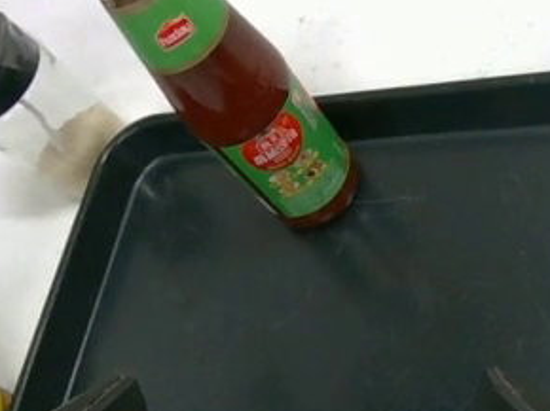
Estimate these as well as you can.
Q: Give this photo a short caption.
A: Sauce bottle and a dark tray
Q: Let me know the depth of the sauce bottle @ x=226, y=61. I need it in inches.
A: 12
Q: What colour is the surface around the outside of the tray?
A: The surface around the tray is white.
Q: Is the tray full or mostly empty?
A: The part of the tray in view is mostly empty.
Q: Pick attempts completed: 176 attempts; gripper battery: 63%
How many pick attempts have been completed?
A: 176 attempts
